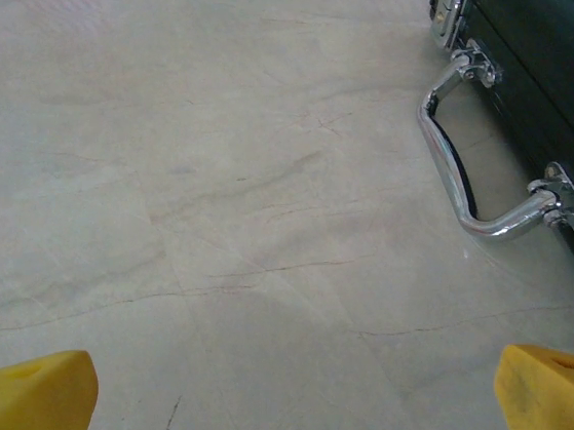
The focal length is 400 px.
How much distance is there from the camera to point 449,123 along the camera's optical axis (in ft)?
0.74

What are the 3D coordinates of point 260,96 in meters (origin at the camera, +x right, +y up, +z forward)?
(-0.017, 0.075, 0.258)

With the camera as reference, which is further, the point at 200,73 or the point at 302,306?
the point at 200,73

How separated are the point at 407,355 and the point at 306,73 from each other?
0.19 metres

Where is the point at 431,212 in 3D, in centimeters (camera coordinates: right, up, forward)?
(7.0, 0.1, 19.6)

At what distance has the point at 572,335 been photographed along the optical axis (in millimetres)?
155

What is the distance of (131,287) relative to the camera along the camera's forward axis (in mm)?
181

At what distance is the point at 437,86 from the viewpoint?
0.746ft

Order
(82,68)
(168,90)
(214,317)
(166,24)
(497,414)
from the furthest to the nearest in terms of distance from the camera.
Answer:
(166,24) > (82,68) > (168,90) > (214,317) > (497,414)

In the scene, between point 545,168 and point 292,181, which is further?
point 292,181

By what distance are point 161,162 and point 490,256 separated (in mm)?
176

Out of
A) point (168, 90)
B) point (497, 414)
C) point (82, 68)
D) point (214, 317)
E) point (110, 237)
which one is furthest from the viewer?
point (82, 68)

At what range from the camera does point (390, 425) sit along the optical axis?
0.459 feet

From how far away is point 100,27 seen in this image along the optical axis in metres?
0.33

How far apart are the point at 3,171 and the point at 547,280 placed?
0.942ft

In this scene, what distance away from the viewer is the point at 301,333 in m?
0.16

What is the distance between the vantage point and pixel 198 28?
0.32 meters

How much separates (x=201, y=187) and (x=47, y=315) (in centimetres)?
9.3

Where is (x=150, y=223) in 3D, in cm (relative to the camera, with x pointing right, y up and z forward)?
(-6.9, -0.4, 20.3)

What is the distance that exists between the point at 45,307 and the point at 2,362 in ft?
0.09

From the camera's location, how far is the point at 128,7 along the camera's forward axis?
0.35 metres

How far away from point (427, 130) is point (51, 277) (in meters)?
0.21

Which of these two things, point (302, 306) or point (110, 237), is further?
point (110, 237)
